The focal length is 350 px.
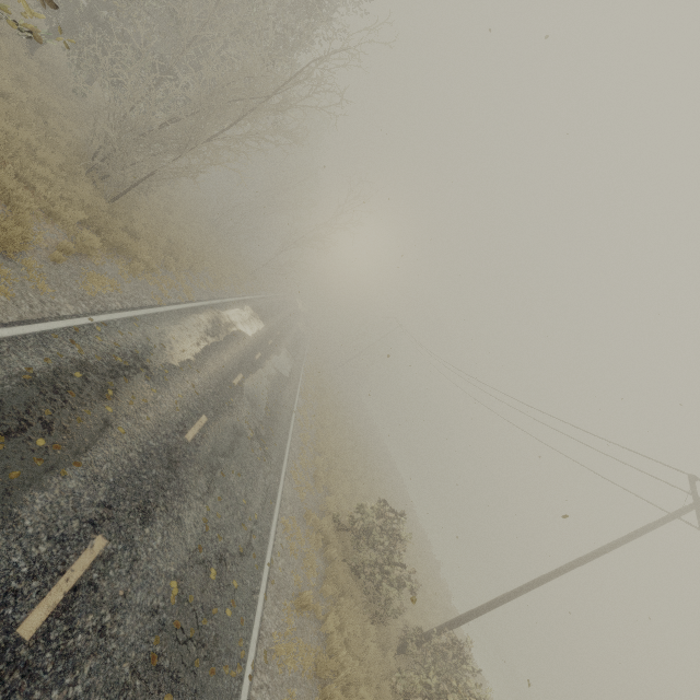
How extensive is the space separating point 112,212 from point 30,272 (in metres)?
7.30

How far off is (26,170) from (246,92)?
825 cm

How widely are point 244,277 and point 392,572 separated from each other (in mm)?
23865

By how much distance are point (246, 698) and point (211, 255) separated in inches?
908

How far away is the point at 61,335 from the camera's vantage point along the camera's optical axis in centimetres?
721

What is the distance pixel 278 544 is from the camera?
32.7 feet

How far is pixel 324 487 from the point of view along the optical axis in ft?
54.8

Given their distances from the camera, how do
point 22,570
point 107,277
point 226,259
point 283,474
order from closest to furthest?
point 22,570 < point 107,277 < point 283,474 < point 226,259

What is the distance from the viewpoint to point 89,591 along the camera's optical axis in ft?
15.3

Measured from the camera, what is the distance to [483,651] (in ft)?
92.5

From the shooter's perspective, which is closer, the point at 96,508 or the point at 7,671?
the point at 7,671

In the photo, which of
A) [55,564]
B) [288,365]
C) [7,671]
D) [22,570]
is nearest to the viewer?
[7,671]

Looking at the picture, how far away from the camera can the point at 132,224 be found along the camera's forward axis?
14.4 metres

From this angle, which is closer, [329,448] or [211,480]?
[211,480]

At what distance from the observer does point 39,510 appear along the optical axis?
4730mm

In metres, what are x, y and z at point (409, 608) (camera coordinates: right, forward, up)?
(2.82, 16.56, -12.24)

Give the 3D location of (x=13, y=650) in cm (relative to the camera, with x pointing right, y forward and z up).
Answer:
(-353, 368, -315)

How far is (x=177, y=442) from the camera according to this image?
8258 millimetres

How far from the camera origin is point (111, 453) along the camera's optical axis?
636 cm

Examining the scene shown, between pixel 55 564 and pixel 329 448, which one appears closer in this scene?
pixel 55 564

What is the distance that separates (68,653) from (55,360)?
4779 mm

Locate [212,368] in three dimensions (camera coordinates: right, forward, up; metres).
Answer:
(-4.99, 12.73, -0.66)
